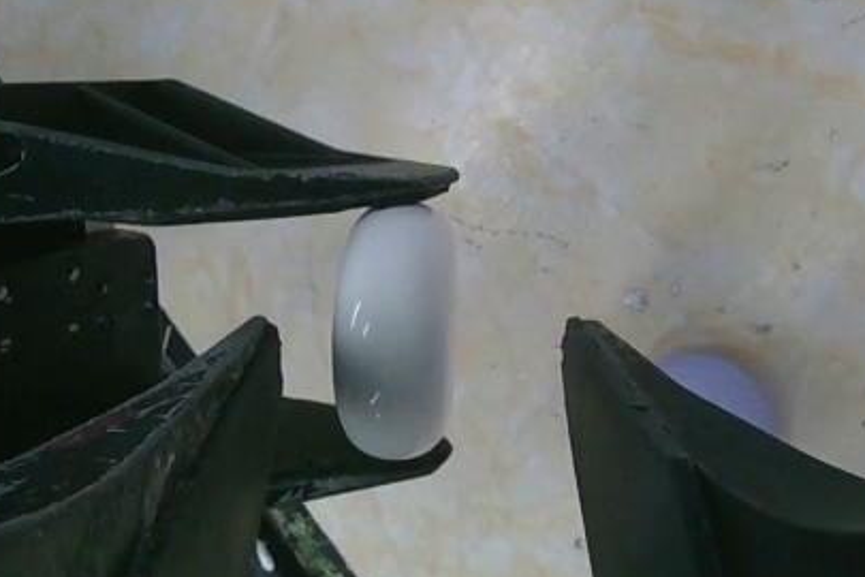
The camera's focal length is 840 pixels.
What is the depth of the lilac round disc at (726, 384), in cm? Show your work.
Physical size ≈ 3.5 cm
Edges: (672, 355), (773, 410)
Size in the image = √((773 − 672)² + (410 − 355)²) = 115 px
Distance = focal length × physical size / size in the image = 840 × 3.5 / 115 = 25.6 cm
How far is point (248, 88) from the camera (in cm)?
39.2
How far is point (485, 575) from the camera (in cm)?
31.6
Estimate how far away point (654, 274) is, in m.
0.295
